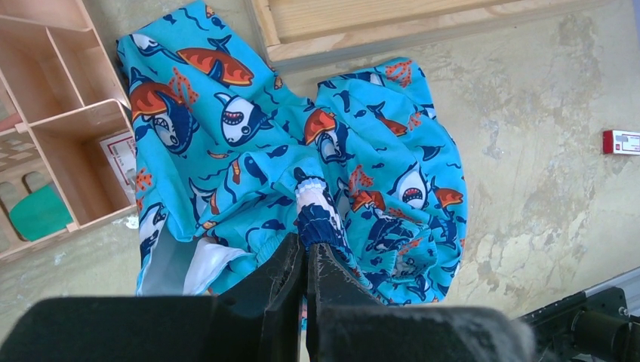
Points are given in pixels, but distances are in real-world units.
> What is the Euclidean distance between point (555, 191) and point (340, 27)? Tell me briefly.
It's about 40.4 cm.
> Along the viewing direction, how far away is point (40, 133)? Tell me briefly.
Approximately 24.2 cm.
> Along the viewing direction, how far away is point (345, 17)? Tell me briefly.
It's 39.4 cm away.
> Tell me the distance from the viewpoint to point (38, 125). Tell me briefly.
Depth: 23.7 cm.
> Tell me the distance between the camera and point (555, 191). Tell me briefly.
49.4 cm from the camera.
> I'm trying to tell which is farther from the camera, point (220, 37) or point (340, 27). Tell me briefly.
Point (340, 27) lies farther out.
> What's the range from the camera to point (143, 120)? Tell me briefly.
Approximately 26.0 cm.
